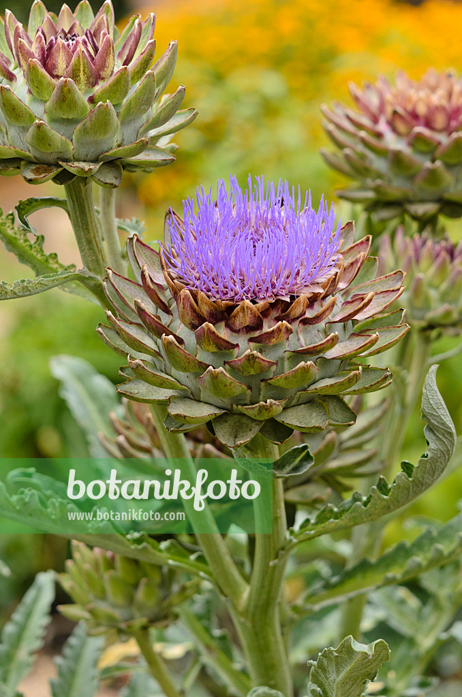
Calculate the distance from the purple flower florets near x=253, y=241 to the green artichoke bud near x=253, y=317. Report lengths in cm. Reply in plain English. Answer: Straight-line distance, the purple flower florets near x=253, y=241 to the green artichoke bud near x=253, y=317: 4.1 centimetres.
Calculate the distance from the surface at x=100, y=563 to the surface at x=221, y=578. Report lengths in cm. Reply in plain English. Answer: Straight-line distance, the surface at x=100, y=563 to the surface at x=221, y=578: 7.9 centimetres.
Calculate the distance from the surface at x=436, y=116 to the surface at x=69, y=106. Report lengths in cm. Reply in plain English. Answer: Straight-line distance, the surface at x=436, y=116 to the surface at x=69, y=106: 23.5 centimetres.
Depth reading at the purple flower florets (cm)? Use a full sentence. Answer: Measured from the camera, the purple flower florets are 44.9 centimetres away.
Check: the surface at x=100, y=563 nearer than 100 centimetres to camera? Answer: Yes
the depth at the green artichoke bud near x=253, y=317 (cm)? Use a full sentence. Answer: The image puts the green artichoke bud near x=253, y=317 at a depth of 42.3 centimetres.
